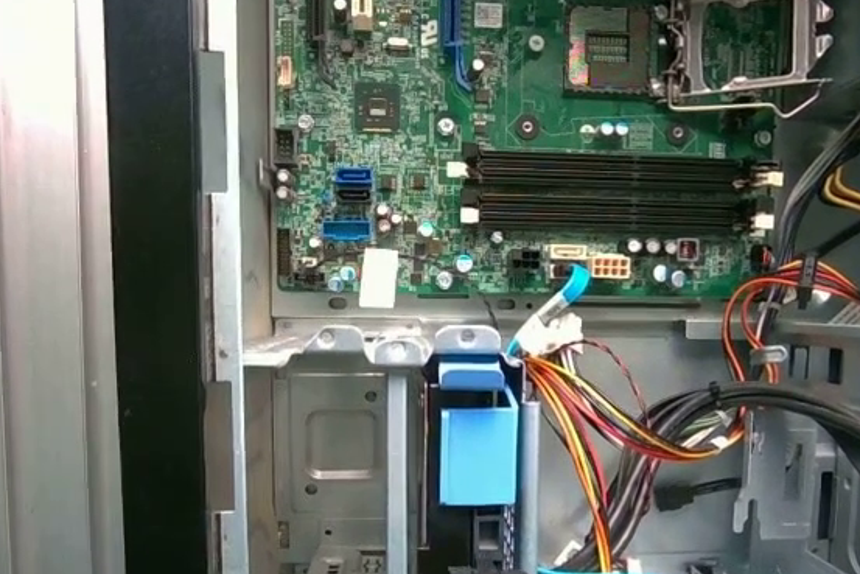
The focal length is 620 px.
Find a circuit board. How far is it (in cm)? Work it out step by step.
Position in the image: (419, 95)
Opposite edges: (276, 138), (772, 138)
Apparent span = 772 - 276 = 496 px
True span: about 23.9 cm
Distance from the camera = focal length * true span / apparent span = 620 * 23.9 / 496 = 29.9 cm
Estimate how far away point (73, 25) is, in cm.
29.3
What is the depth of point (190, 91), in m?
0.133
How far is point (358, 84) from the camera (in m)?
0.284
